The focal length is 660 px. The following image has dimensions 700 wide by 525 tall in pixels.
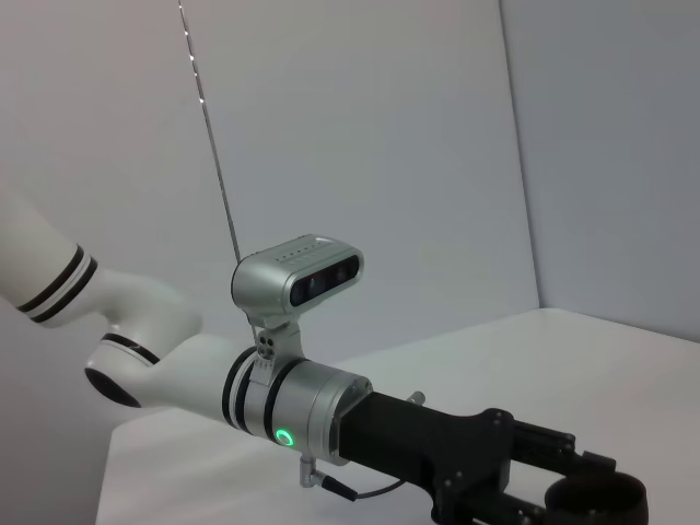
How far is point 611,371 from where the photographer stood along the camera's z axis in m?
0.656

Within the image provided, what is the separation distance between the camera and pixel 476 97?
864 mm

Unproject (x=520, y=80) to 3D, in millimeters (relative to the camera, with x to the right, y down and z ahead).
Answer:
(210, -237, 861)

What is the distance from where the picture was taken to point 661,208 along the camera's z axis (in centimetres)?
70.0

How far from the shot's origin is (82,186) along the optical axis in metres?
0.729

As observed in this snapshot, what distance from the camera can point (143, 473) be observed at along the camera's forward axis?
62.0 centimetres

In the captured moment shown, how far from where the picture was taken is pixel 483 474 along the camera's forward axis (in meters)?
0.333

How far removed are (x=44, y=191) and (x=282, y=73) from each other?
295 mm

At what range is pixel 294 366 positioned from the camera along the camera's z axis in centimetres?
42.5

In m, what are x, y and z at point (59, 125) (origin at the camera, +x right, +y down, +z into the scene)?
(-0.317, -0.148, 0.713)

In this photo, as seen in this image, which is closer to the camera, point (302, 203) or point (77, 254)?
point (77, 254)

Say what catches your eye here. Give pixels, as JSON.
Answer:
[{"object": "teacup", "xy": [596, 502]}]

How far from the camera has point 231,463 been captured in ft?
1.980

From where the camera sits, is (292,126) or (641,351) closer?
(641,351)

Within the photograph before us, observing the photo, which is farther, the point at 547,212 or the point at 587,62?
the point at 547,212

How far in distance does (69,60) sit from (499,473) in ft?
2.029

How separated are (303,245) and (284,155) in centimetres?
38.7

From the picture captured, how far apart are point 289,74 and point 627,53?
1.215ft
